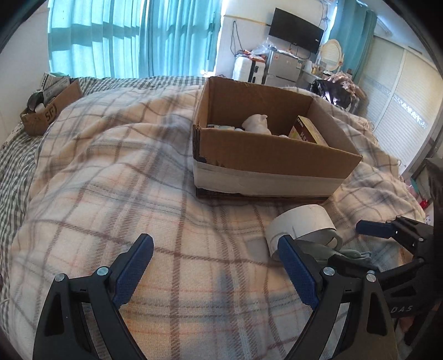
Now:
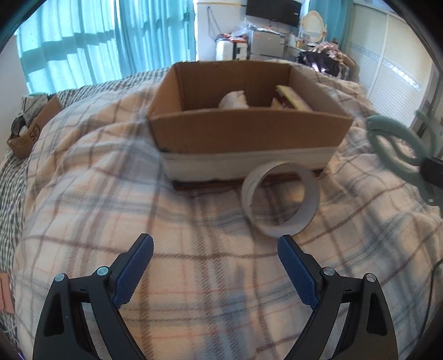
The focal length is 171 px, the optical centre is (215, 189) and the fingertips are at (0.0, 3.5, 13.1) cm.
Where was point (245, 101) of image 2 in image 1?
[266, 125]
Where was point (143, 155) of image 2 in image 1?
[171, 159]
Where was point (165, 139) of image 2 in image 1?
[206, 152]
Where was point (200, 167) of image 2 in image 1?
[229, 181]
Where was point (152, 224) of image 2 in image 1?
[182, 227]
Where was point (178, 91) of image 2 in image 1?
[208, 105]
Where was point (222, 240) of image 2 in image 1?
[242, 247]
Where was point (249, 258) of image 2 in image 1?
[264, 265]
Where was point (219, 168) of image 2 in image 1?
[244, 184]
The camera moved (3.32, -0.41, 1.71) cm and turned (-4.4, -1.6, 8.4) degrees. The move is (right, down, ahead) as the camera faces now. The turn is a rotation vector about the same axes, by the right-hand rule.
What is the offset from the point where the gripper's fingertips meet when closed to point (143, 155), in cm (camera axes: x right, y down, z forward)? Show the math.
Same point in image 1: (171, 159)
Lens distortion: too large to triangulate
Depth ≈ 21.0 cm
Right of the camera ≈ -9.5 cm
Down from the camera ≈ -4.6 cm
From the fingertips = (right, down, depth) − fingertips = (-9.5, -4.6, 21.0) − (0.0, 3.5, 13.1) = (-9.5, -8.1, 7.9) cm
Between the fingers? no
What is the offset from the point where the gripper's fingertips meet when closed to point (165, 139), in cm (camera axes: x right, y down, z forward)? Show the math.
Same point in image 1: (206, 152)
Lens distortion: small
Corrected for the turn = (206, 152) rotated by (4.4, 1.6, -8.4) degrees = (204, 140)
Shift in x = 204 − 165 = 39 px
Pixels from centre = 204 − 215 = -11 px
Depth = (focal length × move right − pixels from centre × move ahead) / shift = (171 × 3.32 − (-11) × 1.71) / 39 = (567.72 − (-18.81)) / 39 = 586.53 / 39 = 15.0 cm
Right of the camera ≈ -4.6 cm
Down from the camera ≈ -4.7 cm
From the fingertips = (right, down, depth) − fingertips = (-4.6, -4.7, 15.0) − (0.0, 3.5, 13.1) = (-4.6, -8.2, 1.9) cm
Between the fingers? no
